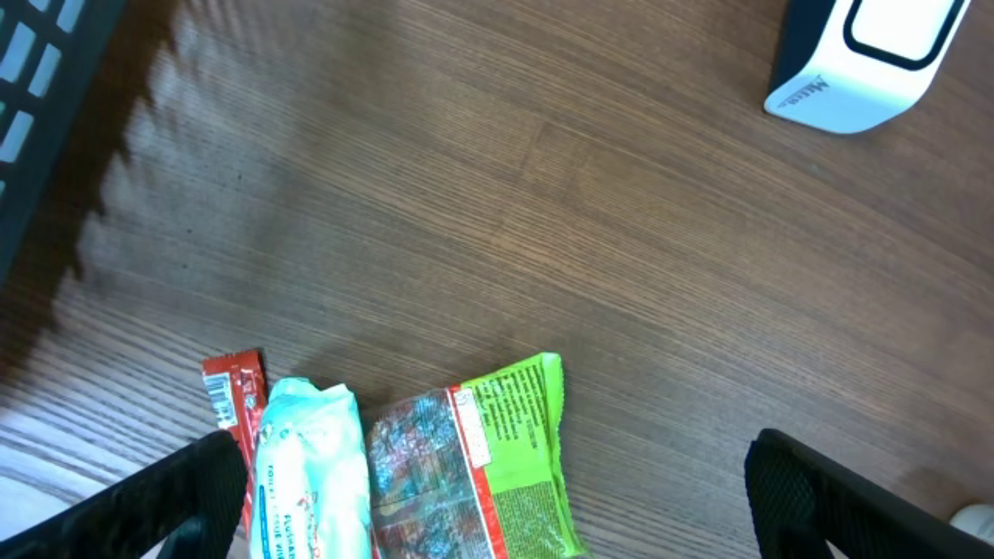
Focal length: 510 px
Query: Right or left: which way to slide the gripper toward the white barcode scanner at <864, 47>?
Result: right
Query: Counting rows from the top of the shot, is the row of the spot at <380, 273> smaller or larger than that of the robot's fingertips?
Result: Smaller
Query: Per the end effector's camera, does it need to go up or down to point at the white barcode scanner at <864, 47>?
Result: up
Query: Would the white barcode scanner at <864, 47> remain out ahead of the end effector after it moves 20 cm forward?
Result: Yes
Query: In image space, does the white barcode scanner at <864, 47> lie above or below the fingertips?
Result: Above
